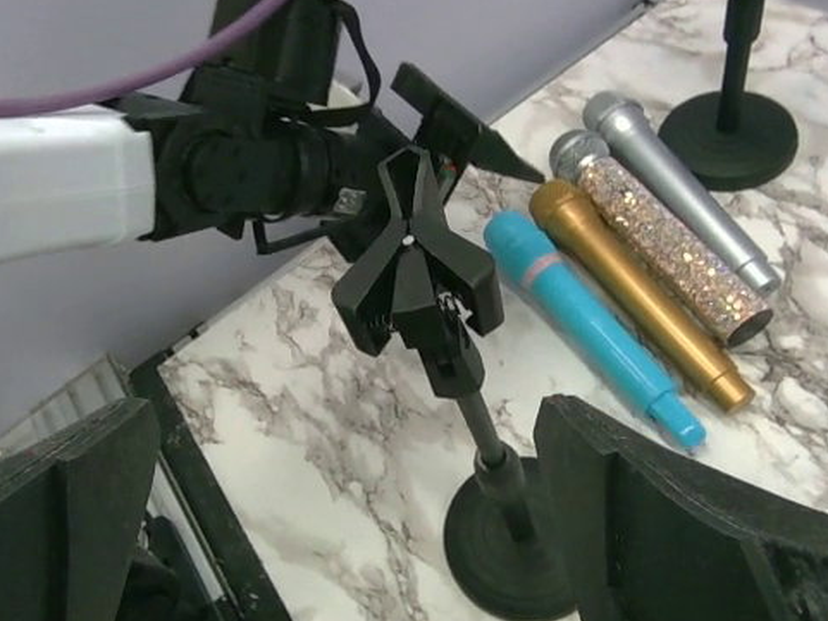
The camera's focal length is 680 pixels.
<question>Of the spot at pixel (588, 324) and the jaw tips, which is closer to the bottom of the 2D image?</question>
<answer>the jaw tips</answer>
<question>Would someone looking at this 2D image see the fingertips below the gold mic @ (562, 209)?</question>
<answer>yes</answer>
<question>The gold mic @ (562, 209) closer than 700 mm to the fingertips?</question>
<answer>yes</answer>
